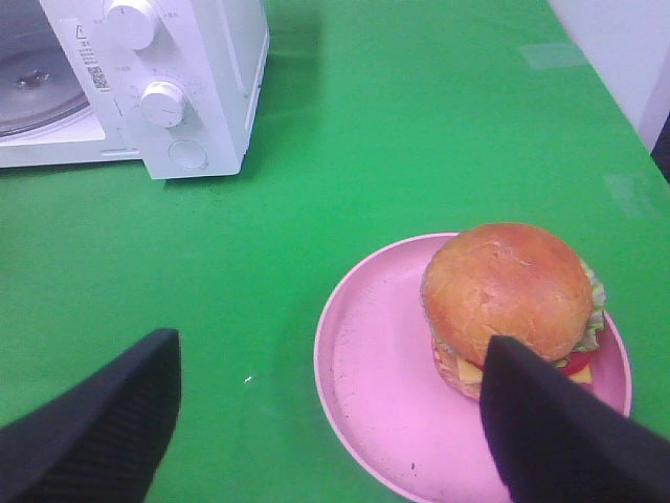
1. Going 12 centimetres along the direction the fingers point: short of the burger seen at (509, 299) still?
yes
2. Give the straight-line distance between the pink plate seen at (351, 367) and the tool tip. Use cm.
26.0 centimetres
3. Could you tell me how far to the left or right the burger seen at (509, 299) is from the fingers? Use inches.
3.9 inches right
